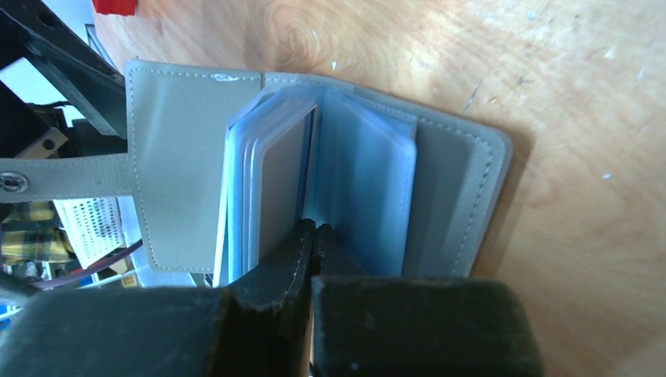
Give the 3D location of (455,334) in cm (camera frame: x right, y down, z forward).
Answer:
(1.2, 1.4, 3.1)

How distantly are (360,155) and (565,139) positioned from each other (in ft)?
0.188

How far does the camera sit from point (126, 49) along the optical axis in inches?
15.45

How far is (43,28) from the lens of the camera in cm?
15.7

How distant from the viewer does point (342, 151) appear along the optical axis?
0.403 feet

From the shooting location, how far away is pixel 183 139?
0.129 metres

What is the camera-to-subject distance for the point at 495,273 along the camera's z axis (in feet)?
0.316

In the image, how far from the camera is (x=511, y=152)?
3.28 inches

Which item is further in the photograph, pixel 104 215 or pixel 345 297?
pixel 104 215

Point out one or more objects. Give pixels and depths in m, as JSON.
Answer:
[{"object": "grey card", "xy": [279, 184], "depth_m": 0.107}]

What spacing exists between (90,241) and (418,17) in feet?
3.165

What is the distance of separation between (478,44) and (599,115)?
0.032 meters

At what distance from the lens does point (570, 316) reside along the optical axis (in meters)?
0.083

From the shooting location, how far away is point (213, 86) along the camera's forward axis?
12.8cm

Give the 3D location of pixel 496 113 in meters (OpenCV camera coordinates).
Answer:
(0.043, -0.019, 0.086)

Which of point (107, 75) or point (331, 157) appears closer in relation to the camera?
point (331, 157)
